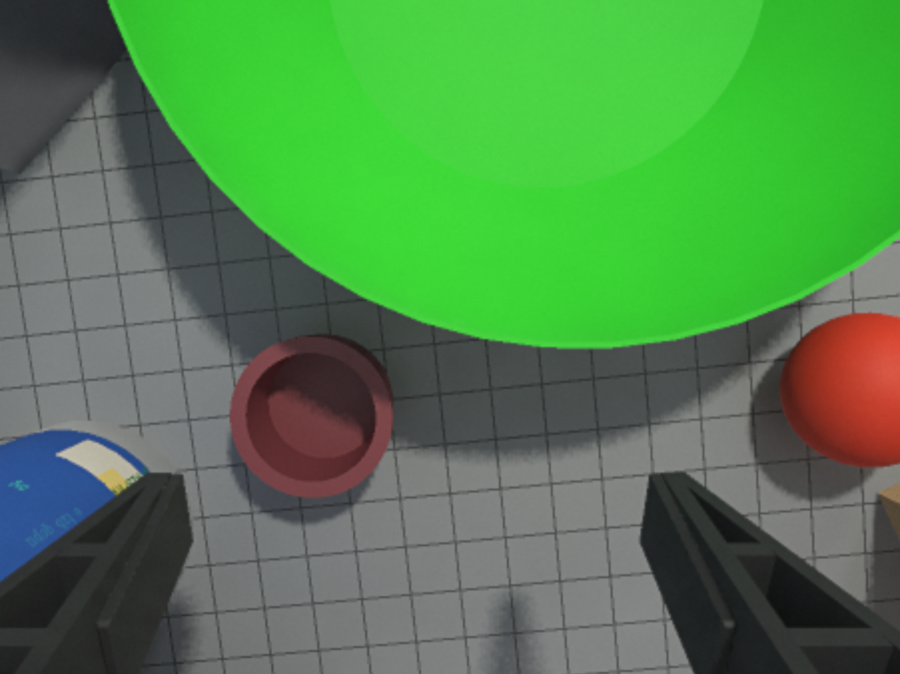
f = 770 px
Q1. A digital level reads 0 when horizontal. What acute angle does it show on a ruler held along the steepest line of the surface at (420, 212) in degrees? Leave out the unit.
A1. 48

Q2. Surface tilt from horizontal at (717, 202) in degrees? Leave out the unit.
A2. 50

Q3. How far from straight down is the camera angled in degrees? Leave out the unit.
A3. 4

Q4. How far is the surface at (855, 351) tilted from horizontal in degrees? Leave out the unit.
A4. 50

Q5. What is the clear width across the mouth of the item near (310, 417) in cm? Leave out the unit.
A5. 3.6

